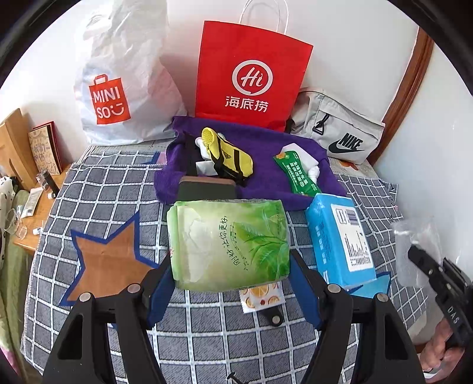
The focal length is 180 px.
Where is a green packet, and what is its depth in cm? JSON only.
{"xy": [224, 245], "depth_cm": 10.2}
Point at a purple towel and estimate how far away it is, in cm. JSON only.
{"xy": [268, 182], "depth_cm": 34.4}
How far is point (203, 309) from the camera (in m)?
0.200
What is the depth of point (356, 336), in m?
0.189
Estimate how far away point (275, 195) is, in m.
0.286
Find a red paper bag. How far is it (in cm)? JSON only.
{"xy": [250, 75], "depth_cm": 30.5}
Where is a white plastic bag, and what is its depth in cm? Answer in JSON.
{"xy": [129, 99], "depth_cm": 23.9}
